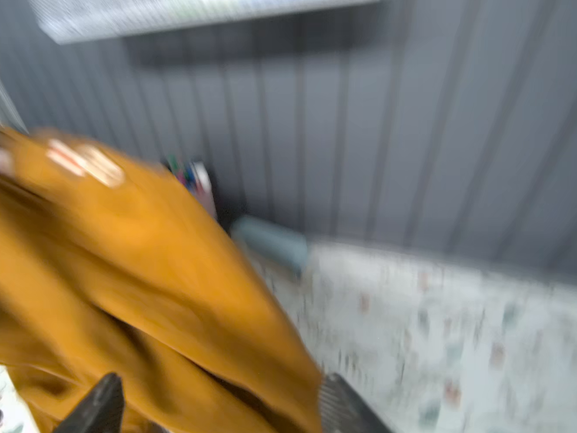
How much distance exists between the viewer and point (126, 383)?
11.5 cm

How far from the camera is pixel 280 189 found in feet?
1.73

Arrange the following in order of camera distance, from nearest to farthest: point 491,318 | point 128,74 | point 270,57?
point 270,57
point 491,318
point 128,74

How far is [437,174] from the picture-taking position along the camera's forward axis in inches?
17.62

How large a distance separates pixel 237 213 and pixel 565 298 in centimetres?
47.9

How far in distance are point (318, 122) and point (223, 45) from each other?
0.557ft

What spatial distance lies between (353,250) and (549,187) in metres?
0.24

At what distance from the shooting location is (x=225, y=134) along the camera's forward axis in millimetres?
490

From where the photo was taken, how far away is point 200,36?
0.41m

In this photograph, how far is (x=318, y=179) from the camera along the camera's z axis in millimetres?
495

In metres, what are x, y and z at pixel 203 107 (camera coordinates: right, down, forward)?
(-0.144, -0.170, 0.470)

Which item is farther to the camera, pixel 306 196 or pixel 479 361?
pixel 306 196

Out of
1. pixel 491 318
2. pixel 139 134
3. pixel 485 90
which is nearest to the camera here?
pixel 485 90

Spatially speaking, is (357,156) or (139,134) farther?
(139,134)

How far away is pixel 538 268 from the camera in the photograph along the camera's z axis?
0.49 metres

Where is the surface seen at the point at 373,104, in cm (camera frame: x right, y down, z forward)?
(10.3, -13.5, 41.1)

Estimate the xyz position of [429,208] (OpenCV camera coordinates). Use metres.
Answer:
(0.197, -0.010, 0.479)

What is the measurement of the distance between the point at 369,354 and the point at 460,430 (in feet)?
0.33

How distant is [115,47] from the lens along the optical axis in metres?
0.44

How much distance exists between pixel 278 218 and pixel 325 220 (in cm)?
8.6

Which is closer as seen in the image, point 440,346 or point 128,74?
point 440,346

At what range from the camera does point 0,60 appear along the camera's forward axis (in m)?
0.52

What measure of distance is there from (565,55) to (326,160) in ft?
0.81
